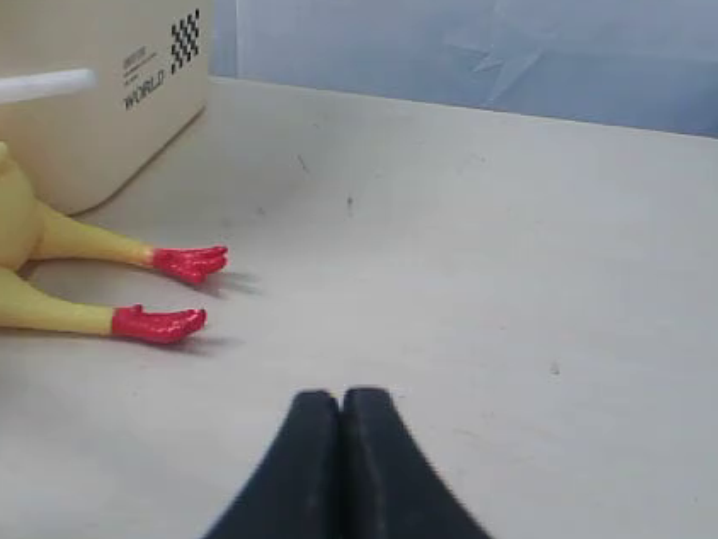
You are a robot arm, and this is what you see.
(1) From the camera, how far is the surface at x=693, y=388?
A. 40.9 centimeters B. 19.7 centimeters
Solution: A.
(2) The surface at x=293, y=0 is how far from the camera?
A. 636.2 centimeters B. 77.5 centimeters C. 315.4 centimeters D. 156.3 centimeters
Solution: B.
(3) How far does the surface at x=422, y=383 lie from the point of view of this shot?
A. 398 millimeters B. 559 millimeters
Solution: A.
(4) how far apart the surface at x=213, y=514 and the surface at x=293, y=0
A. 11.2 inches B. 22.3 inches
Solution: B.
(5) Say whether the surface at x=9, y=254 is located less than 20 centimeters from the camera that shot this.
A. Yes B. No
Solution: B.
